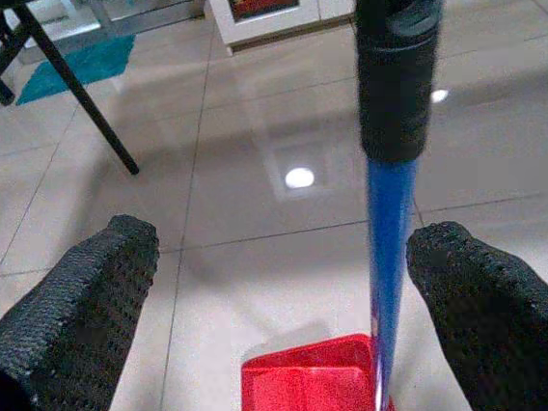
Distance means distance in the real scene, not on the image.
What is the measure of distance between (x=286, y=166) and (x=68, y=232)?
0.632m

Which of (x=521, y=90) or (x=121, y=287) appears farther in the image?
(x=521, y=90)

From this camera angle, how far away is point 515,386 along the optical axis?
0.226ft

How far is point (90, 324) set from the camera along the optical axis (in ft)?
0.217

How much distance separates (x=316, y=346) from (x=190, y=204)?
52.8 centimetres

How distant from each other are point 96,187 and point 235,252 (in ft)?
1.757

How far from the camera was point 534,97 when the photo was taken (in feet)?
3.247

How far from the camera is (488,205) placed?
850mm

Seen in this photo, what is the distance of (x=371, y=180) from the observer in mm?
137

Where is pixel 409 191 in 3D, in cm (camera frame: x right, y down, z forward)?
(4.7, -0.5, 13.8)

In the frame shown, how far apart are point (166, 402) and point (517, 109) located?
1048 mm

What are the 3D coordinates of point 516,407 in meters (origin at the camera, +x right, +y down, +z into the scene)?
(0.042, 0.035, 0.069)

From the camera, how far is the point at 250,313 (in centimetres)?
81.6

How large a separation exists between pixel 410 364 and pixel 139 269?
71.2 centimetres

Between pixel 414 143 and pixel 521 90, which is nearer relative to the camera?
pixel 414 143

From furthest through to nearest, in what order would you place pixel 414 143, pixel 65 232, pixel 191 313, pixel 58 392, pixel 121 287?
pixel 65 232 > pixel 191 313 > pixel 414 143 > pixel 121 287 > pixel 58 392

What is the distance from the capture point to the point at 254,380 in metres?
0.723

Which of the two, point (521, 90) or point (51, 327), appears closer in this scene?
point (51, 327)

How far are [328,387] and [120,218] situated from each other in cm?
68.5

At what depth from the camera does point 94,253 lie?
0.243 feet

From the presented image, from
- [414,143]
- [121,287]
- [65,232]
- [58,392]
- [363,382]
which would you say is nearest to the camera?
[58,392]

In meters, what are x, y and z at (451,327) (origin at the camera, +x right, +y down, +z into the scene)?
(0.039, 0.027, 0.087)

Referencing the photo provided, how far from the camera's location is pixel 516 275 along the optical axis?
0.071 m
